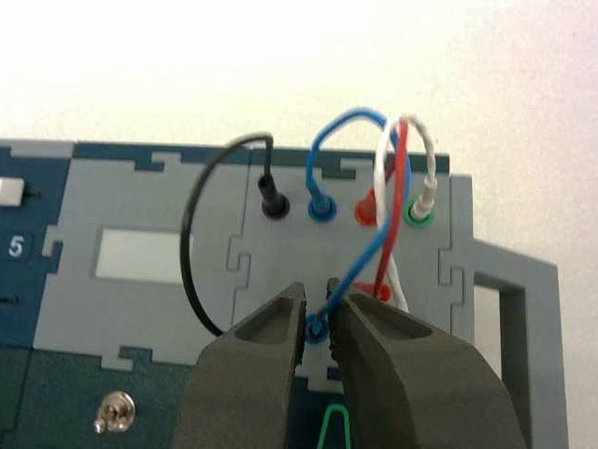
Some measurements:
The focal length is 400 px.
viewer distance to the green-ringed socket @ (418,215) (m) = 0.181
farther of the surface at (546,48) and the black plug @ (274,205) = surface at (546,48)
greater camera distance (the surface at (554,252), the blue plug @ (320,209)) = surface at (554,252)
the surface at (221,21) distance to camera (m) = 0.322
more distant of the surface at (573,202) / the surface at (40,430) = surface at (573,202)
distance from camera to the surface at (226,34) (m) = 0.318
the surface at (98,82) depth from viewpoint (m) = 0.320
